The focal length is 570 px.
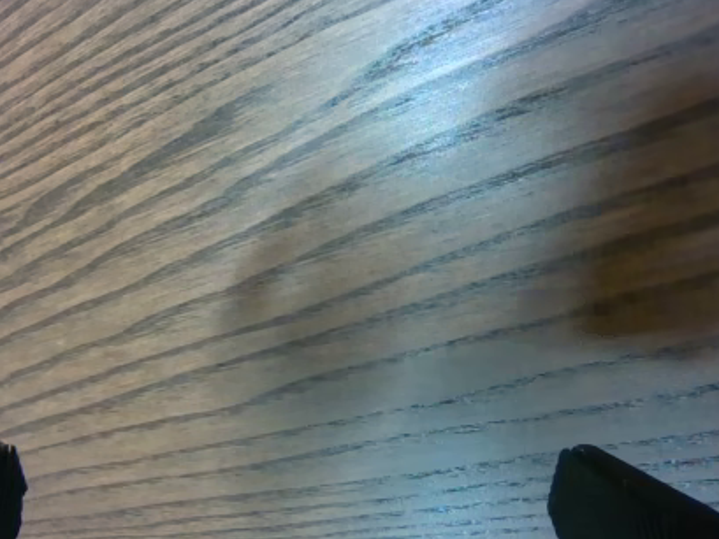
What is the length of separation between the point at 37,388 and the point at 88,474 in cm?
3.3

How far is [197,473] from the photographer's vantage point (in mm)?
164

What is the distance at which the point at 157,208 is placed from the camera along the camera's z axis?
141 mm

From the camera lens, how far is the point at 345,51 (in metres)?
0.117

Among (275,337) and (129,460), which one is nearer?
(275,337)

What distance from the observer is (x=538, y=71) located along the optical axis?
10.9 cm

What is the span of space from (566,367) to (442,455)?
0.036 m

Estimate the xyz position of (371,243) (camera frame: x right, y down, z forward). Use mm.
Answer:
(2, -6, 128)

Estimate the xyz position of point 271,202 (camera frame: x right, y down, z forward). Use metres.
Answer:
(-0.021, -0.016, 0.132)

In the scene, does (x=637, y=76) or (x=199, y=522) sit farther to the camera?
(x=199, y=522)

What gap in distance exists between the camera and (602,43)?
0.105m

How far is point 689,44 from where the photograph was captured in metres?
0.102

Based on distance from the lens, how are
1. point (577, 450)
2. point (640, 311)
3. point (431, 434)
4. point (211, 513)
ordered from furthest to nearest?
1. point (211, 513)
2. point (431, 434)
3. point (640, 311)
4. point (577, 450)

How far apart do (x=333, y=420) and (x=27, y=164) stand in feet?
0.360

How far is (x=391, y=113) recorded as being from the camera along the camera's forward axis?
118 mm

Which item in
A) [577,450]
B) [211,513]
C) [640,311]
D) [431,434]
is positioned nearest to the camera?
[577,450]

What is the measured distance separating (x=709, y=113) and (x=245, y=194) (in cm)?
9.1

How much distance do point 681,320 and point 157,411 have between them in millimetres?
132

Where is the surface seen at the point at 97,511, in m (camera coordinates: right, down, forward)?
(-0.089, 0.082, 0.183)

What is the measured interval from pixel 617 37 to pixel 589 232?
35 mm

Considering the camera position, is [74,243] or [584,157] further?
[74,243]

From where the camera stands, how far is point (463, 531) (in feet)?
0.469

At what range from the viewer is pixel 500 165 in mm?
116
